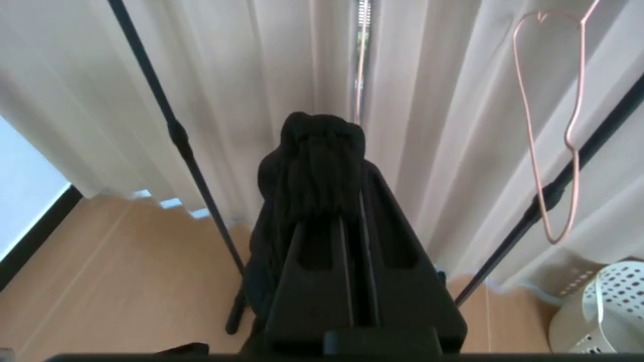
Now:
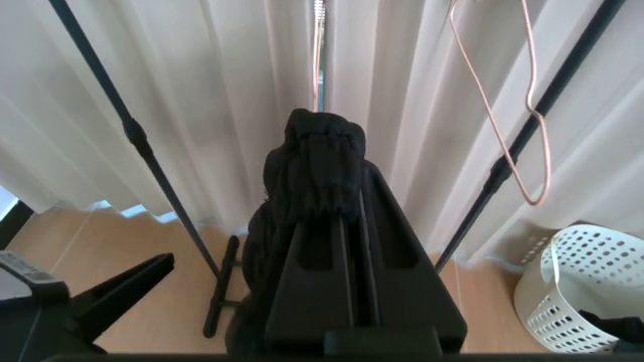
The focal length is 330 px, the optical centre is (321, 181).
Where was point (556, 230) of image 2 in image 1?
[604, 265]
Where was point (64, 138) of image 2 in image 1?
[114, 132]
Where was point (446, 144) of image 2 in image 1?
[486, 165]
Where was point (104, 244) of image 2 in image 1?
[141, 233]
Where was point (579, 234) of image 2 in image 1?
[629, 271]
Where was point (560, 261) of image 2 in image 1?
[606, 298]
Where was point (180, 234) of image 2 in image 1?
[211, 231]
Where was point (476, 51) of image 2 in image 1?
[527, 73]
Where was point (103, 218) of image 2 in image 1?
[142, 207]
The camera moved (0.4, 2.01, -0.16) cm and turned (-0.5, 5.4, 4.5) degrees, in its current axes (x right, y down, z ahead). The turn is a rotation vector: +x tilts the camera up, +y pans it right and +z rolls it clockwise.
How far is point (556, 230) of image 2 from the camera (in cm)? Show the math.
In image 1: (604, 265)
Lens distortion: small
Corrected for the turn = (604, 265) rotated by (0.5, -5.4, -4.5) degrees = (559, 236)
Shift in y = 236 − 230 = 6 px, too small to triangulate
Depth ≈ 107.4 cm
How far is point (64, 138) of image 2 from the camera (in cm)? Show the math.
In image 1: (114, 132)
Lens distortion: small
Corrected for the turn = (114, 132) rotated by (0.5, -5.4, -4.5) degrees = (64, 144)
Shift in y = 144 − 138 = 6 px, too small to triangulate
Depth ≈ 110.3 cm
